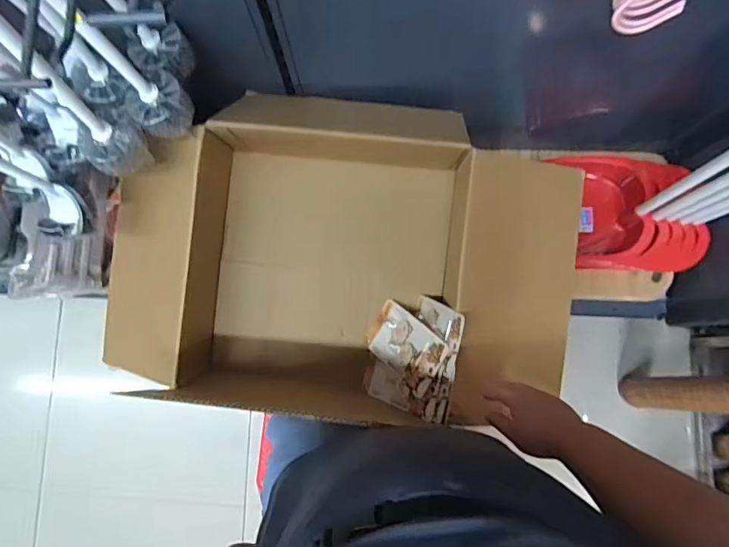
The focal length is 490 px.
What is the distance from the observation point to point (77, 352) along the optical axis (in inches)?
58.13

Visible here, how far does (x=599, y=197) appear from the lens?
1174 mm

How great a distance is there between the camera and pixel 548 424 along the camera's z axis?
0.58 m

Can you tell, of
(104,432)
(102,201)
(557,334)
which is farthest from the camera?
(104,432)

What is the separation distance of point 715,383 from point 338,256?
0.80 metres

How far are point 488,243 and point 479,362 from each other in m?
0.19

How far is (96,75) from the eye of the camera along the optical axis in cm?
72.4

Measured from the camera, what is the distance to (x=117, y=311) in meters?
0.92

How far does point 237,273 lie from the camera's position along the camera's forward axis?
955 mm

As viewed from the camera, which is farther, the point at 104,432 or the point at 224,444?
the point at 224,444

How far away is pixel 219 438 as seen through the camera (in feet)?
5.75

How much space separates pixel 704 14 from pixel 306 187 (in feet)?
2.53

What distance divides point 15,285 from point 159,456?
826mm

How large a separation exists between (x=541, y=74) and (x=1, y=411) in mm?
2173

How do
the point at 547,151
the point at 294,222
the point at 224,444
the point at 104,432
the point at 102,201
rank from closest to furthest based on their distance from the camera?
the point at 294,222
the point at 102,201
the point at 547,151
the point at 104,432
the point at 224,444

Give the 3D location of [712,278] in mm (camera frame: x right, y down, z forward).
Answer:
(780, 11, 1156)

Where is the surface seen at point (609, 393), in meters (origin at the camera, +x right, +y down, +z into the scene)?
(0.671, 0.330, 1.395)

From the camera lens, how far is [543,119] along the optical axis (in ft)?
4.08

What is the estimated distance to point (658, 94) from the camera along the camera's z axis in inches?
42.71

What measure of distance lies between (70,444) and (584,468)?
148.6cm

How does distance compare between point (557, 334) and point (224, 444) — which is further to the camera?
point (224, 444)

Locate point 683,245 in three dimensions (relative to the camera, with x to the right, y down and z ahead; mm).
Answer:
(686, -59, 1104)

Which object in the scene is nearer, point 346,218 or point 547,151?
point 346,218
